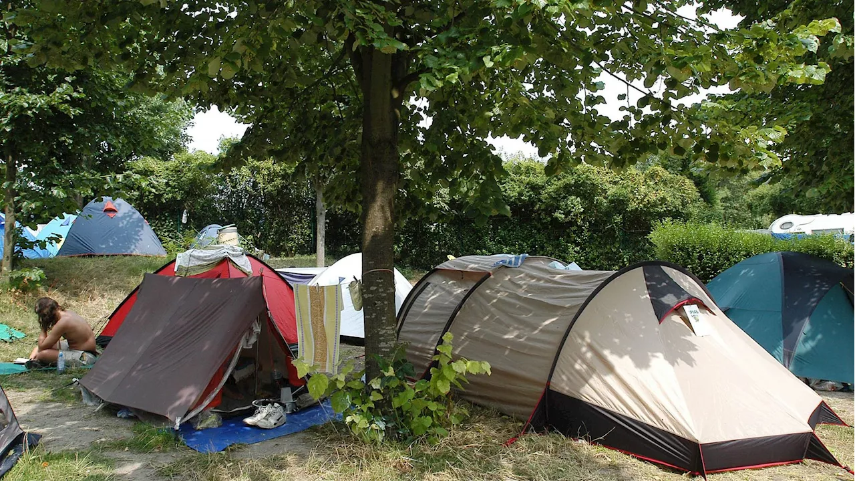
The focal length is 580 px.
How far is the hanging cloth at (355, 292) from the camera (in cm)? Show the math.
Endpoints: (355, 278), (359, 311)
Actual size ≈ 25.8 cm
Size in the image = √((359 − 355)² + (311 − 278)²) = 33 px
Distance from the camera = focal length × actual size ÷ size in the image = 580 × 25.8 ÷ 33 = 453.5 cm
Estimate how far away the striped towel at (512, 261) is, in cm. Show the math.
Endpoints: (493, 265), (528, 254)
Actual size ≈ 36.3 cm
Size in the image = √((528 − 493)² + (265 − 254)²) = 37 px
Distance from the camera = focal length × actual size ÷ size in the image = 580 × 36.3 ÷ 37 = 569.0 cm
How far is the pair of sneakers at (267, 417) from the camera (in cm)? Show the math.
Endpoints: (243, 422), (284, 409)
Actual size ≈ 35.1 cm
Size in the image = √((284 − 243)² + (422 − 409)²) = 43 px
Distance from the camera = focal length × actual size ÷ size in the image = 580 × 35.1 ÷ 43 = 473.4 cm
